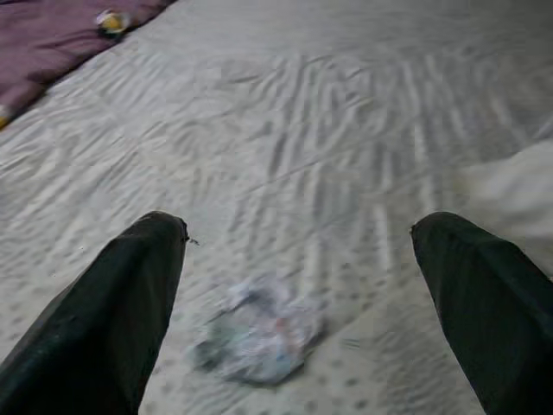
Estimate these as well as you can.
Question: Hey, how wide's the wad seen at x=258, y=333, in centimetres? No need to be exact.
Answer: 8 centimetres.

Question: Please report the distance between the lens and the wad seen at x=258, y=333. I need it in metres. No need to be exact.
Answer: 0.27 metres.

